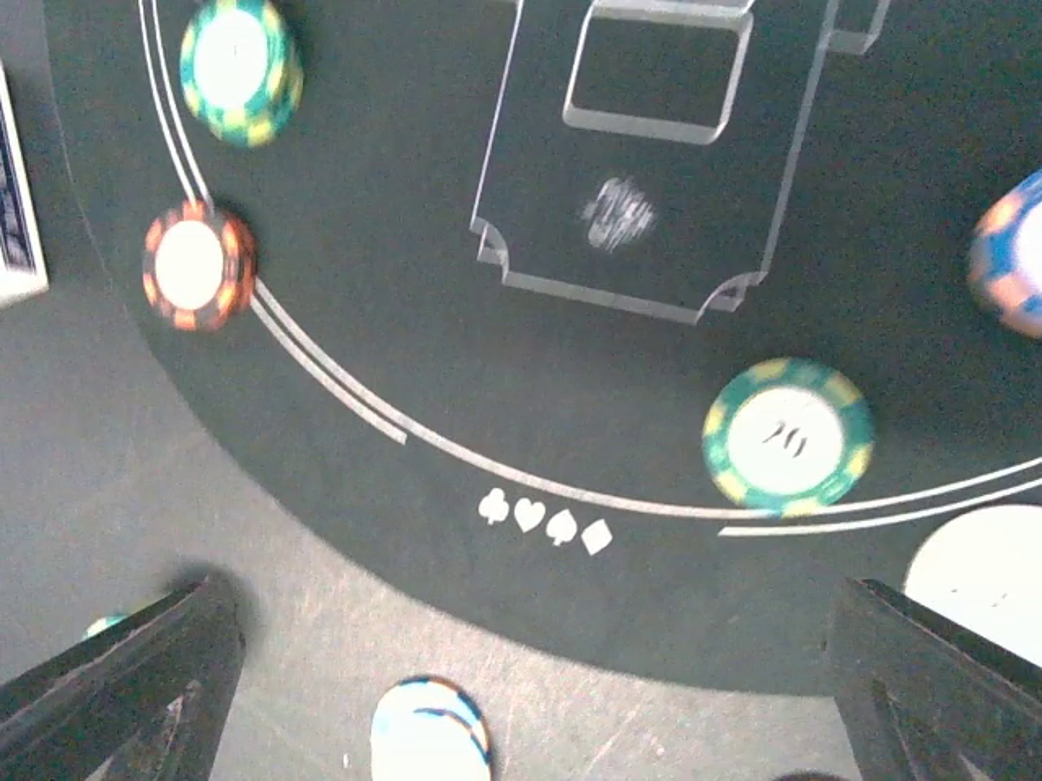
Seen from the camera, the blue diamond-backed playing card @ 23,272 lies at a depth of 236 mm.
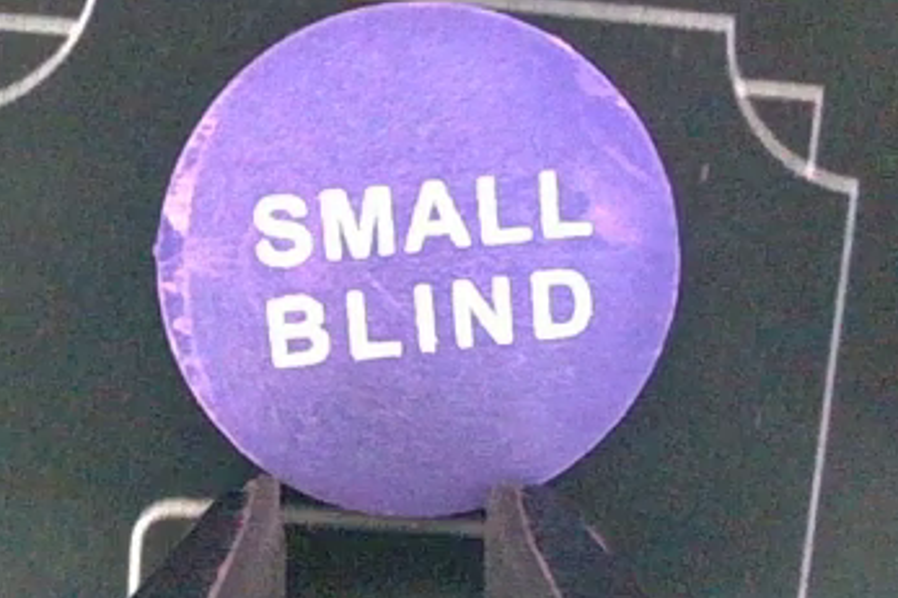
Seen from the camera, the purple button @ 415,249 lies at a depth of 87 mm.
